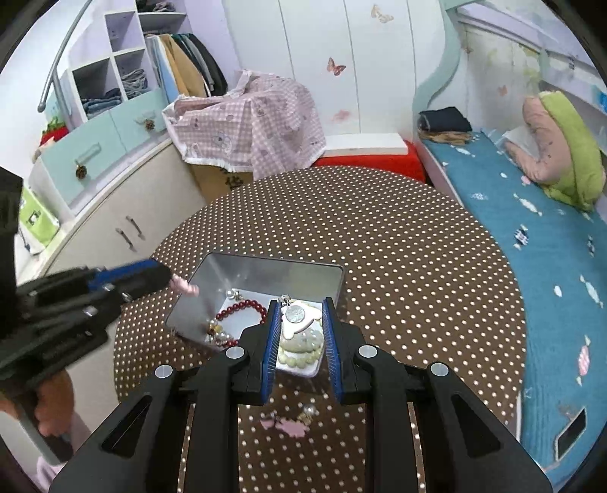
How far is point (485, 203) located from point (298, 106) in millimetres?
1050

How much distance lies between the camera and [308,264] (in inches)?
7.80

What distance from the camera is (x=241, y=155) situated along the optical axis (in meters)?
0.904

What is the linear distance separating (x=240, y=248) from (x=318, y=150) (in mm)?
1166

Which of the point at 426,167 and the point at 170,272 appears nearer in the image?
the point at 170,272

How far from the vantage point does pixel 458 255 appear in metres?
0.247

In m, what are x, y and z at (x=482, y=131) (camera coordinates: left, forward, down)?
(-1.319, 1.126, -0.870)

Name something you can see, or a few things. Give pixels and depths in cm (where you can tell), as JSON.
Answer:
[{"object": "silver disc", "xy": [296, 315], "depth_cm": 12.5}, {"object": "pearl", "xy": [309, 410], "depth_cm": 16.8}, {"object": "phone", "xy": [571, 434]}, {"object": "dark red bead bracelet", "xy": [242, 306]}, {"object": "open metal tin", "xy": [266, 267], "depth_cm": 22.3}]

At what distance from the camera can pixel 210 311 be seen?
243 mm

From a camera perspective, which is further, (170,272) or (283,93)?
(283,93)

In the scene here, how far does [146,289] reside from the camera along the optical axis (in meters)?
0.125

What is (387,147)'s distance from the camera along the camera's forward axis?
122.9cm

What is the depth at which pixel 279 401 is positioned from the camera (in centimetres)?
18.0

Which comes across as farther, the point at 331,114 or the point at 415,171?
the point at 331,114

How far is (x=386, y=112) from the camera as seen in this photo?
1305 mm

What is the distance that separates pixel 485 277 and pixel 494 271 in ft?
0.070

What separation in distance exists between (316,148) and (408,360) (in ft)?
4.378

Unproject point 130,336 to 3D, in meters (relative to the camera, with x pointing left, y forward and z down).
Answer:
(0.239, 0.254, 0.119)
